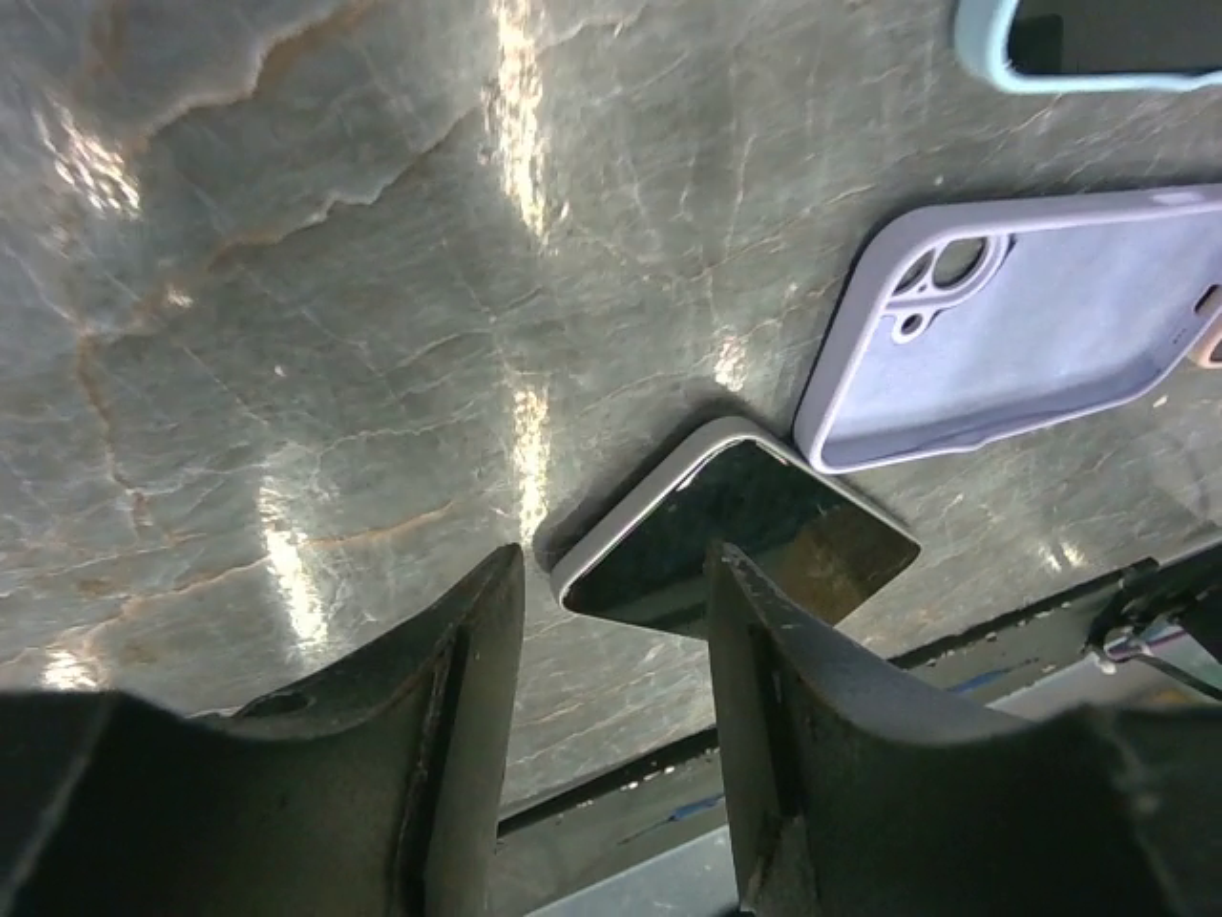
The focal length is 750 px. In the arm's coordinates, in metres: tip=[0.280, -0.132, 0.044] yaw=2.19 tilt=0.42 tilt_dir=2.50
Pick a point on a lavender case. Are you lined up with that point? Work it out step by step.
Lavender case: pixel (1079, 304)
Spot straight below the gripper: (554, 446)
Error right in the image ≈ 0.160 m
Error up in the image ≈ 0.001 m
Image right, in the arm's axes = (cos(yaw), sin(yaw)) = (cos(2.19), sin(2.19)) = (-0.580, 0.814)
Image up, in the arm's axes = (-sin(yaw), cos(yaw)) = (-0.814, -0.580)
Move = error right · image right + error up · image up = 0.160 · (-0.580, 0.814) + 0.001 · (-0.814, -0.580) = (-0.094, 0.130) m
Target = tip + move = (0.280, -0.132) + (-0.094, 0.130) = (0.186, -0.002) m
Distance to move = √((-0.094)² + 0.130²) = 0.160 m
Lined up (within 0.02 m)? 0.160 ≥ 0.02, so no
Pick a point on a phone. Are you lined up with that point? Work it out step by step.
Phone: pixel (732, 486)
Spot straight below the gripper: (554, 446)
Error right in the image ≈ 0.043 m
Error up in the image ≈ -0.022 m
Image right, in the arm's axes = (cos(yaw), sin(yaw)) = (cos(2.19), sin(2.19)) = (-0.580, 0.814)
Image up, in the arm's axes = (-sin(yaw), cos(yaw)) = (-0.814, -0.580)
Move = error right · image right + error up · image up = 0.043 · (-0.580, 0.814) + (-0.022) · (-0.814, -0.580) = (-0.007, 0.048) m
Target = tip + move = (0.280, -0.132) + (-0.007, 0.048) = (0.273, -0.084) m
Distance to move = √((-0.007)² + 0.048²) = 0.049 m
Lined up (within 0.02 m)? 0.049 ≥ 0.02, so no
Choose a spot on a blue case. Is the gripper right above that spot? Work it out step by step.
Blue case: pixel (986, 39)
Spot straight below the gripper: (554, 446)
Error right in the image ≈ 0.080 m
Error up in the image ≈ 0.080 m
Image right, in the arm's axes = (cos(yaw), sin(yaw)) = (cos(2.19), sin(2.19)) = (-0.580, 0.814)
Image up, in the arm's axes = (-sin(yaw), cos(yaw)) = (-0.814, -0.580)
Move = error right · image right + error up · image up = 0.080 · (-0.580, 0.814) + 0.080 · (-0.814, -0.580) = (-0.112, 0.019) m
Target = tip + move = (0.280, -0.132) + (-0.112, 0.019) = (0.168, -0.113) m
Distance to move = √((-0.112)² + 0.019²) = 0.114 m
Lined up (within 0.02 m)? 0.114 ≥ 0.02, so no
